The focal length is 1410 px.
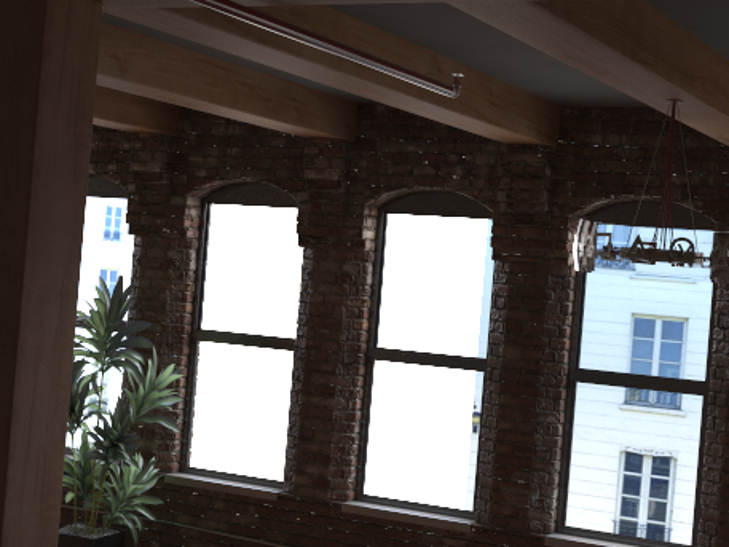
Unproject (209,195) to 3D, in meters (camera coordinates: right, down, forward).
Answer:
(-1.13, -0.57, 10.36)

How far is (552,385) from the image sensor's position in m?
8.91

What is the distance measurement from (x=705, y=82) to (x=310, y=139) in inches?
144

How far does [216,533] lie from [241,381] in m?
1.08

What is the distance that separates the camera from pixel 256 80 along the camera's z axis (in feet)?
27.8

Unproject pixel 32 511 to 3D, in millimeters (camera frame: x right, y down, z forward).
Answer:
(-1120, 804, 4823)

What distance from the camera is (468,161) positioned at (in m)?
9.17

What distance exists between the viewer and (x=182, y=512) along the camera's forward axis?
33.3ft

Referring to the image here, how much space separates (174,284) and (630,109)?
3614 millimetres

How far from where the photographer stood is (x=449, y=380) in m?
9.39

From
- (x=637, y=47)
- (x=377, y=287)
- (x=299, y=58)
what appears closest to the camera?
(x=637, y=47)

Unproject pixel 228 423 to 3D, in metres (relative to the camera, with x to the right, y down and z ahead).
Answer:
(-0.97, 1.08, 10.21)

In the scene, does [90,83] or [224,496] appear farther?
[224,496]

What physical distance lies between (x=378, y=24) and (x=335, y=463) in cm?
387

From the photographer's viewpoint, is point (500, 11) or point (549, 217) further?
point (549, 217)

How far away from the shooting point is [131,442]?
9679 mm

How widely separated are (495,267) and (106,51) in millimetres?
3152

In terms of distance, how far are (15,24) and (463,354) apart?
16.9 ft

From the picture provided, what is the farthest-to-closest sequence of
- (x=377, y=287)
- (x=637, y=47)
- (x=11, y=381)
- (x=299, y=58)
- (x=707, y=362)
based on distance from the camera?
(x=377, y=287)
(x=707, y=362)
(x=299, y=58)
(x=637, y=47)
(x=11, y=381)

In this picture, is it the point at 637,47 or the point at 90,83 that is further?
the point at 637,47

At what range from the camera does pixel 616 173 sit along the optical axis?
8691mm

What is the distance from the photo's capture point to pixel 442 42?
22.8ft

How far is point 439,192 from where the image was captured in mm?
9471
